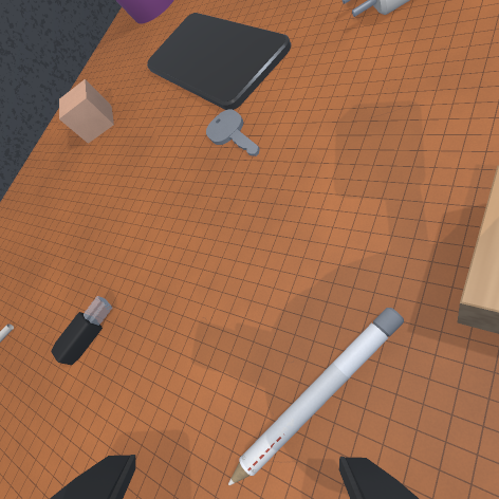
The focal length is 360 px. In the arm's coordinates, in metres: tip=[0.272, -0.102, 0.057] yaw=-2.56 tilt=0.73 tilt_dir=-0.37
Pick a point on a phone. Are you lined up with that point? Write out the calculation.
Phone: at (219, 58)
Spot straight below the gripper: (281, 457)
Offset right in the picture ≈ -0.041 m
Offset up in the picture ≈ 0.285 m
Picture right, in the arm's axes = (cos(yaw), sin(yaw)) = (cos(-2.56), sin(-2.56)) = (-0.836, -0.549)
Picture up, in the arm's axes = (-sin(yaw), cos(yaw)) = (0.549, -0.836)
Move = offset right × picture right + offset up × picture up = -0.041 × (-0.836, -0.549) + 0.285 × (0.549, -0.836) = (0.191, -0.216) m
New position = tip + move = (0.272, -0.102) + (0.191, -0.216) = (0.463, -0.318) m
Distance to move = √(0.191² + (-0.216)²) = 0.288 m
Lined up (within 0.02 m)? 0.288 ≥ 0.02, so no
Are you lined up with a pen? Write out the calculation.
Pen: at (317, 393)
Spot straight below the gripper: (281, 457)
Offset right in the picture ≈ 0.021 m
Offset up in the picture ≈ 0.025 m
Picture right, in the arm's axes = (cos(yaw), sin(yaw)) = (cos(-2.56), sin(-2.56)) = (-0.836, -0.549)
Picture up, in the arm's axes = (-sin(yaw), cos(yaw)) = (0.549, -0.836)
Move = offset right × picture right + offset up × picture up = 0.021 × (-0.836, -0.549) + 0.025 × (0.549, -0.836) = (-0.004, -0.032) m
New position = tip + move = (0.272, -0.102) + (-0.004, -0.032) = (0.268, -0.134) m
Distance to move = √((-0.004)² + (-0.032)²) = 0.032 m
Lined up (within 0.02 m)? 0.032 ≥ 0.02, so no
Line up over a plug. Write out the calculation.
Plug: at (80, 332)
Spot straight below the gripper: (281, 457)
Offset right in the picture ≈ -0.129 m
Offset up in the picture ≈ 0.067 m
Picture right, in the arm's axes = (cos(yaw), sin(yaw)) = (cos(-2.56), sin(-2.56)) = (-0.836, -0.549)
Picture up, in the arm's axes = (-sin(yaw), cos(yaw)) = (0.549, -0.836)
Move = offset right × picture right + offset up × picture up = -0.129 × (-0.836, -0.549) + 0.067 × (0.549, -0.836) = (0.145, 0.015) m
New position = tip + move = (0.272, -0.102) + (0.145, 0.015) = (0.417, -0.087) m
Distance to move = √(0.145² + 0.015²) = 0.146 m
Lined up before the move (within 0.02 m)? 0.146 ≥ 0.02, so no
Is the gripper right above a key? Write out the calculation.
Key: at (230, 130)
Spot straight below the gripper: (281, 457)
Offset right in the picture ≈ -0.031 m
Offset up in the picture ≈ 0.204 m
Picture right, in the arm's axes = (cos(yaw), sin(yaw)) = (cos(-2.56), sin(-2.56)) = (-0.836, -0.549)
Picture up, in the arm's axes = (-sin(yaw), cos(yaw)) = (0.549, -0.836)
Move = offset right × picture right + offset up × picture up = -0.031 × (-0.836, -0.549) + 0.204 × (0.549, -0.836) = (0.138, -0.154) m
New position = tip + move = (0.272, -0.102) + (0.138, -0.154) = (0.410, -0.256) m
Distance to move = √(0.138² + (-0.154)²) = 0.207 m
Lined up (within 0.02 m)? 0.207 ≥ 0.02, so no
